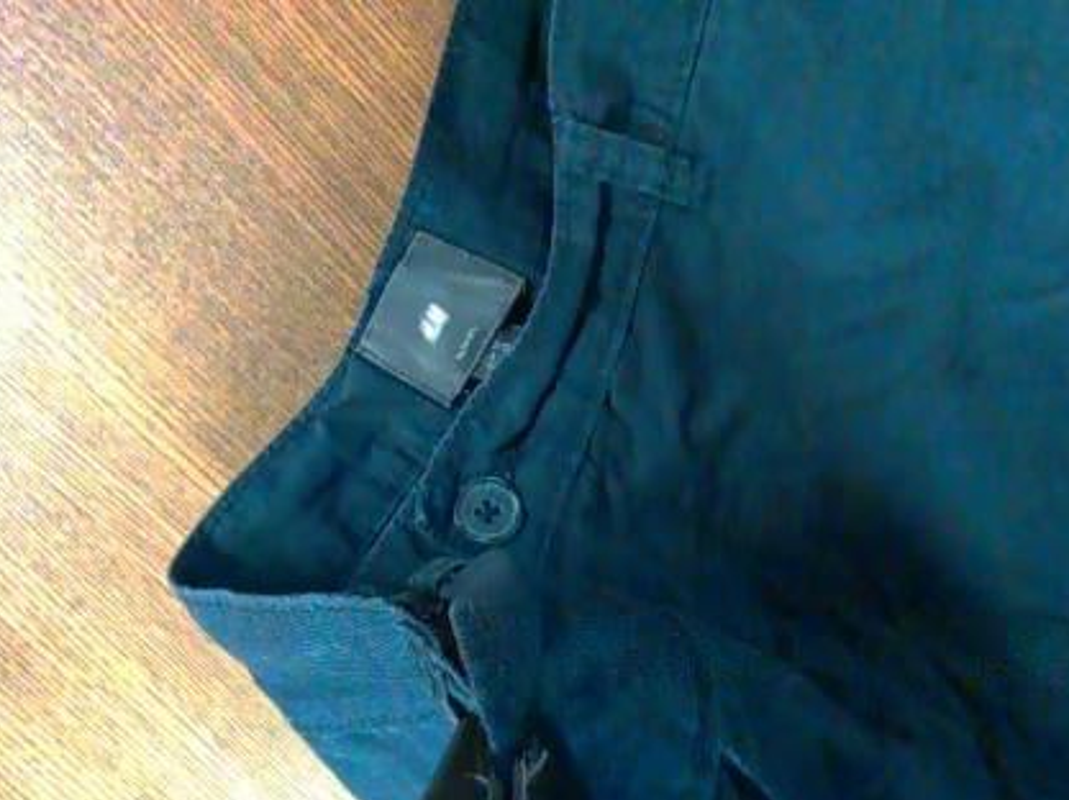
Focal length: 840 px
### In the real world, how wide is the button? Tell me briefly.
The button is roughly 1.8 cm across.

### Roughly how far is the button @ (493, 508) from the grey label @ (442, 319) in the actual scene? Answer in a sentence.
As the crow flies, the button to the grey label is 5.2 cm.

